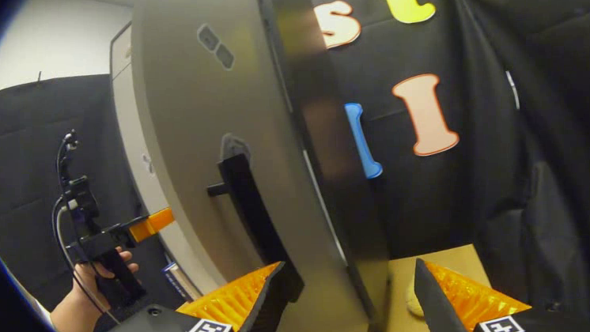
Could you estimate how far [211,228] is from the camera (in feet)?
0.583

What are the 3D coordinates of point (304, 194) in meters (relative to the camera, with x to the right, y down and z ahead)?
(0.012, 0.045, 0.348)

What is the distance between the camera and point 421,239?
853 millimetres

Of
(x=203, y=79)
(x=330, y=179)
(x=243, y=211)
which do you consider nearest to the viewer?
(x=243, y=211)

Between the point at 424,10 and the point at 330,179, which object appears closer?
the point at 330,179

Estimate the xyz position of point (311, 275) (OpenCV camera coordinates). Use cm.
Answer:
(1.4, 15.6, 29.3)

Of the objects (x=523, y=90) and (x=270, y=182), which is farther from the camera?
(x=523, y=90)

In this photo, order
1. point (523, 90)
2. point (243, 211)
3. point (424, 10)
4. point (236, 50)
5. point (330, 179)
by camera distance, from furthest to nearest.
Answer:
point (424, 10)
point (523, 90)
point (330, 179)
point (236, 50)
point (243, 211)

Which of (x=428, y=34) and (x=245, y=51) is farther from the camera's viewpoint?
(x=428, y=34)

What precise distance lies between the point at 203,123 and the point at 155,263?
4.471ft

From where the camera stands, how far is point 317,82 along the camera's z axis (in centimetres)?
46.6

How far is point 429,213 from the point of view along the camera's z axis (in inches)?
32.41

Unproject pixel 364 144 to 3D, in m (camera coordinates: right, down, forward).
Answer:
(0.234, -0.083, 0.827)

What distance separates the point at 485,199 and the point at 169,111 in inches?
38.18

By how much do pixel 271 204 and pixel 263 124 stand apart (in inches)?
4.10

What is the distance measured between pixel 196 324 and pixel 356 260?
0.379 metres

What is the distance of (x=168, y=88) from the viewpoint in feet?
0.544

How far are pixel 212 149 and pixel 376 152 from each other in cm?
72.9

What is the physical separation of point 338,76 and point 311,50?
0.385 metres

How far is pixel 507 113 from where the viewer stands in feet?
1.999

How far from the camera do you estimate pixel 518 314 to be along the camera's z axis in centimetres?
5.1

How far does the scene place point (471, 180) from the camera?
0.746 metres

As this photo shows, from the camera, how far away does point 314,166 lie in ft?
1.236
